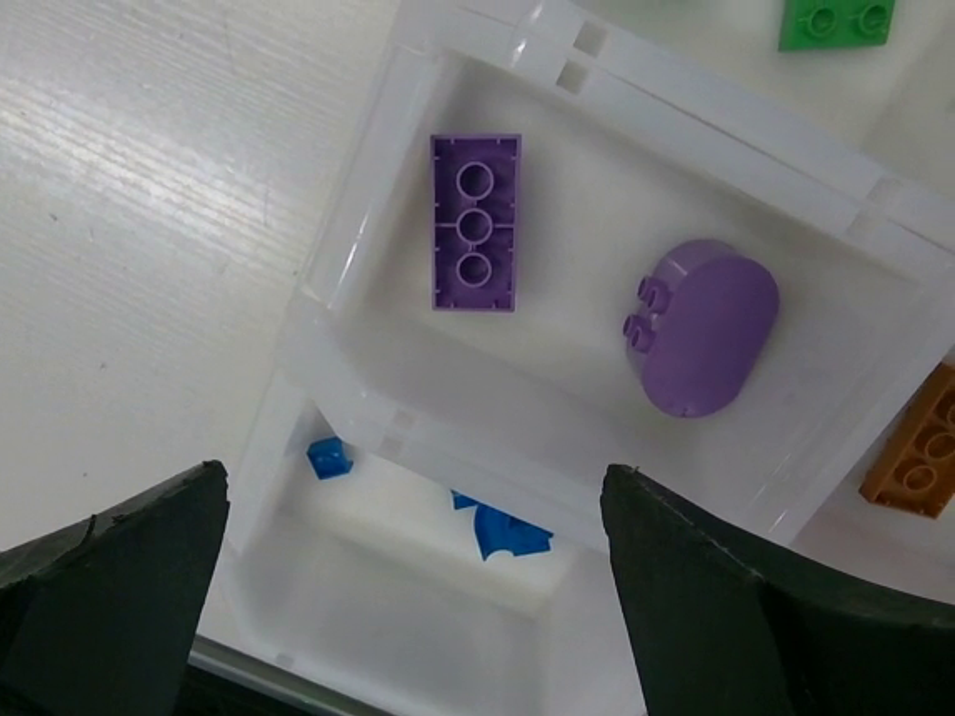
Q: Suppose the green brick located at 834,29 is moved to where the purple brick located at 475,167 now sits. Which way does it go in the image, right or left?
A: left
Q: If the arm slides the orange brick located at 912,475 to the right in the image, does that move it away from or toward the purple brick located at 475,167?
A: away from
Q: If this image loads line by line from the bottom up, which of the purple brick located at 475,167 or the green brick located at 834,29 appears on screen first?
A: the purple brick
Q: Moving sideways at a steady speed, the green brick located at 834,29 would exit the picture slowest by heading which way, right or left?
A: left
